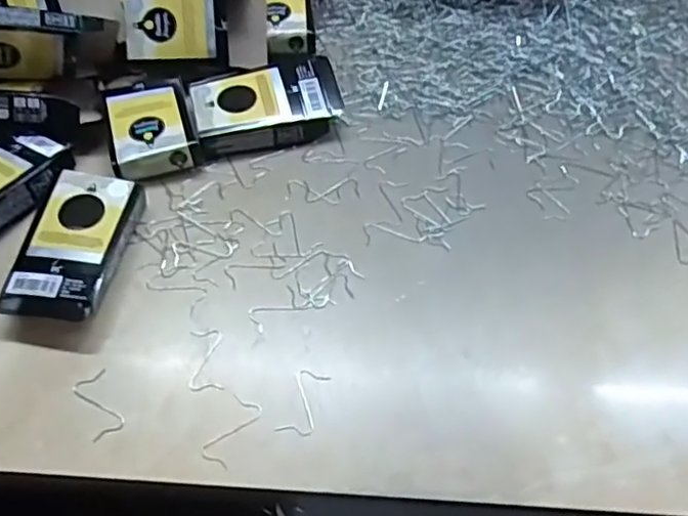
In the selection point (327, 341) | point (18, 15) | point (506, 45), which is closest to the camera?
point (327, 341)

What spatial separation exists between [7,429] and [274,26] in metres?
0.323

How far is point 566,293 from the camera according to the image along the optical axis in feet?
1.239

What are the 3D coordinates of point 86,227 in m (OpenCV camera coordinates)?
(-0.148, -0.017, 0.370)

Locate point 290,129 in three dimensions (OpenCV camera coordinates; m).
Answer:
(-0.036, -0.085, 0.432)

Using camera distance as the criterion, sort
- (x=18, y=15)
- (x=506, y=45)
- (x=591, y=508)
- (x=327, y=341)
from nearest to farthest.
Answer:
(x=591, y=508) < (x=327, y=341) < (x=18, y=15) < (x=506, y=45)

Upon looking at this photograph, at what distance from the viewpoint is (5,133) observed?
41.4 centimetres

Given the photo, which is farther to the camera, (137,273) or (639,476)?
(137,273)

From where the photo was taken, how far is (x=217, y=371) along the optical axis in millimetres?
345

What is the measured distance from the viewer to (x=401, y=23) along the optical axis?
0.516 m

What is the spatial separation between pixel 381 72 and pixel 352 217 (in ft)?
0.450

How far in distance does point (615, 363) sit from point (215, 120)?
11.00 inches

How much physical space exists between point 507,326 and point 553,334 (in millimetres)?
25

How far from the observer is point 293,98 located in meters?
0.437

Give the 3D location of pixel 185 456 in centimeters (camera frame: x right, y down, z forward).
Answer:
(-7.7, 9.7, 31.5)

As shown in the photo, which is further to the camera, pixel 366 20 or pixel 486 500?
pixel 366 20

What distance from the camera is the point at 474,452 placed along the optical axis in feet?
1.056

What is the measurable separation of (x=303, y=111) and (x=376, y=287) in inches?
5.35

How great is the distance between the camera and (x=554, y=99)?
468 mm

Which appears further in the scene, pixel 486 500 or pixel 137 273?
pixel 137 273

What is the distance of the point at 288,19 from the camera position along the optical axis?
48.2 centimetres

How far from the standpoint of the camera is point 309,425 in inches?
12.93

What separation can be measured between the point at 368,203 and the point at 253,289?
3.71 inches
